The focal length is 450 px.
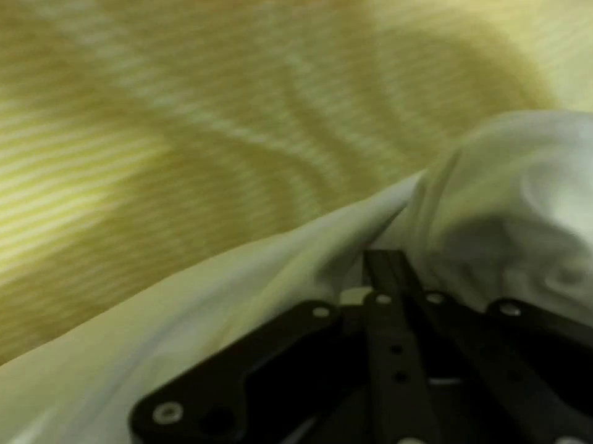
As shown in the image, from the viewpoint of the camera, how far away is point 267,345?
0.347 ft

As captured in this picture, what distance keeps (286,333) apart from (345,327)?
0.020 m

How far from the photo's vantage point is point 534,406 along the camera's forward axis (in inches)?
3.03

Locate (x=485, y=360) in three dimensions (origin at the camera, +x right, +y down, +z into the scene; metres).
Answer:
(0.039, 0.029, 0.092)

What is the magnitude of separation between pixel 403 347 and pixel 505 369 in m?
0.020

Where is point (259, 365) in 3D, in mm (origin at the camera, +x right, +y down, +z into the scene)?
(-8, 31, 98)

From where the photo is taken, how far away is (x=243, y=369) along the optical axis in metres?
0.098

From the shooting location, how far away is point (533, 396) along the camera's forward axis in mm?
80

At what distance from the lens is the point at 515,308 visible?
0.118 metres

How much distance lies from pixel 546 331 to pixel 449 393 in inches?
1.38

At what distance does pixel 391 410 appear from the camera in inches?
3.02

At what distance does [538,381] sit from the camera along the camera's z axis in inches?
3.39

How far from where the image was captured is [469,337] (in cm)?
10.0

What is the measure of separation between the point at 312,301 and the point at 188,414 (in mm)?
47

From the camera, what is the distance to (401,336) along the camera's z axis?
101mm

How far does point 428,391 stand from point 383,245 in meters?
0.094

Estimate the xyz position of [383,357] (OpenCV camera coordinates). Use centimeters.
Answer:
(1.8, 2.8, 9.4)
